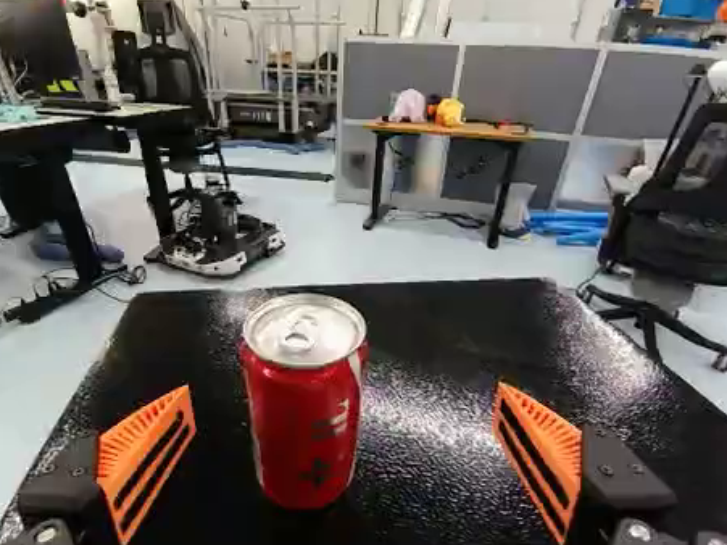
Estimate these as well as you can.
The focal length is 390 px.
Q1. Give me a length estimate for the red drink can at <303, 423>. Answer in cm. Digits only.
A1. 11.6

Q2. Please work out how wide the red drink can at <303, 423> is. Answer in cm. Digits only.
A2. 5.4

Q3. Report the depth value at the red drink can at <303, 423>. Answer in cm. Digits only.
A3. 17.5

